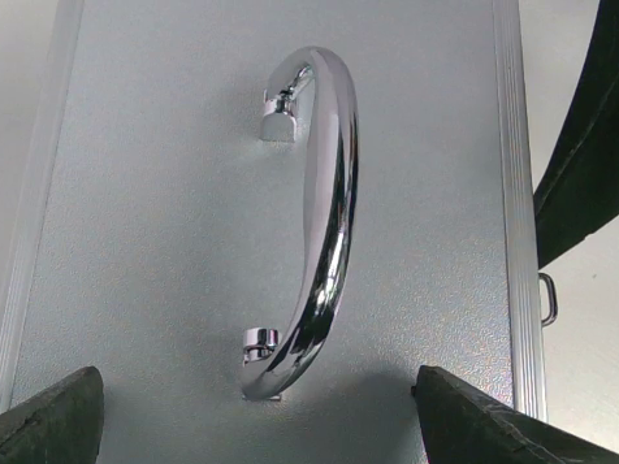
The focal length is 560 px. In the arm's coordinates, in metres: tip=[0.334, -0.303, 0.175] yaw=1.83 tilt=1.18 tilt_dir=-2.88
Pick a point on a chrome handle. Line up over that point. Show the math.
Chrome handle: at (281, 354)
Going straight down, the gripper lands at: (260, 381)
Error right in the picture ≈ 0.005 m
Error up in the picture ≈ 0.001 m
Picture right, in the arm's axes = (cos(yaw), sin(yaw)) = (cos(1.83), sin(1.83)) = (-0.256, 0.967)
Picture up, in the arm's axes = (-sin(yaw), cos(yaw)) = (-0.967, -0.256)
Move = error right × picture right + error up × picture up = 0.005 × (-0.256, 0.967) + 0.001 × (-0.967, -0.256) = (-0.002, 0.005) m
New position = tip + move = (0.334, -0.303) + (-0.002, 0.005) = (0.332, -0.298) m
Length of the move = √((-0.002)² + 0.005²) = 0.005 m
Already lined up (within 0.02 m)? 0.005 < 0.02, so yes
